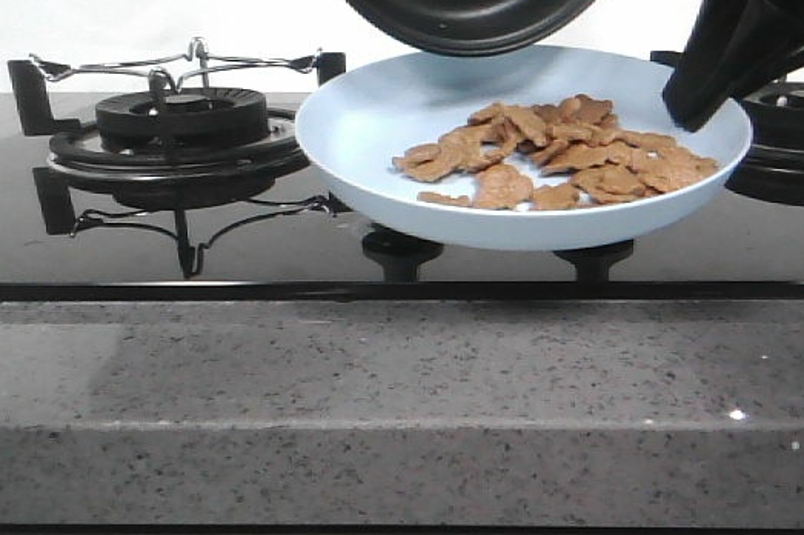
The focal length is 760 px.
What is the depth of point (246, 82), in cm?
79.0
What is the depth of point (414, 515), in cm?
24.5
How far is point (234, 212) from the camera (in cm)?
84.1
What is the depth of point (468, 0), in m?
0.356
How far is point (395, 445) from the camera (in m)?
0.236
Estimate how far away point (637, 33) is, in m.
0.761
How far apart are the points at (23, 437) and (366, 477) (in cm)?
10.7
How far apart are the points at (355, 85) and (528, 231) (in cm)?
15.8
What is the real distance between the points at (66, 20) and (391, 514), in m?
0.742
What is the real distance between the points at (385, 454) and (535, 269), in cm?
63.7
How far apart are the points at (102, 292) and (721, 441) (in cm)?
25.0
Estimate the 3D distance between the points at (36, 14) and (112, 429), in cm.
71.5
